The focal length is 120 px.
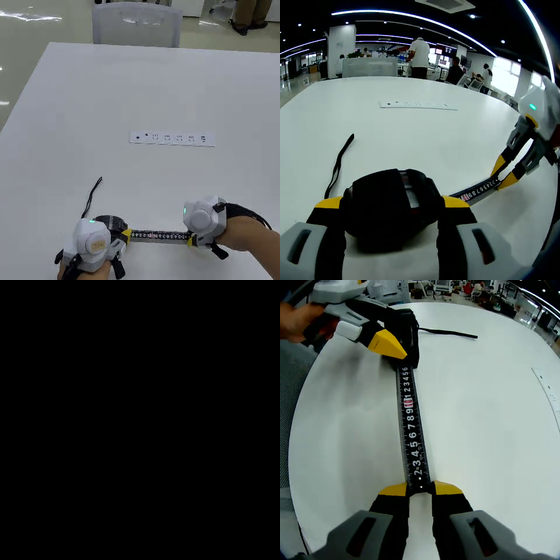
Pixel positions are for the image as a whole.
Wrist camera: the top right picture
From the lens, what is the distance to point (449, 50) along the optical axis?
10.075 feet

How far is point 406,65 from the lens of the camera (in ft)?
9.122

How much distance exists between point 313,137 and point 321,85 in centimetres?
58.0

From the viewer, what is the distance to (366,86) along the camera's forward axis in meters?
0.540

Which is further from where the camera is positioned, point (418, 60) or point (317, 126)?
point (418, 60)

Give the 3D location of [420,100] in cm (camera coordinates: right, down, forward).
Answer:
(0.5, -15.5, 47.2)

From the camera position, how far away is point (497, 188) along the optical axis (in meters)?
0.195

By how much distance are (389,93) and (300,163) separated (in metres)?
0.427

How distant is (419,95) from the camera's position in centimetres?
53.0

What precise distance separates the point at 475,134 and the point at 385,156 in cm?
27.1

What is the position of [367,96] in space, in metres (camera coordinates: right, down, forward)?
(-0.193, -0.167, 0.414)

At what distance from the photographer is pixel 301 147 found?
0.522ft

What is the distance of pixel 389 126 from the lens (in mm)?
277

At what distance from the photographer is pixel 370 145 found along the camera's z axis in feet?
0.709

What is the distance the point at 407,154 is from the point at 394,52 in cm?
651.3

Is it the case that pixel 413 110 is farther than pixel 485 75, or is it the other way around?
pixel 485 75

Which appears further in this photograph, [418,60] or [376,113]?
[418,60]
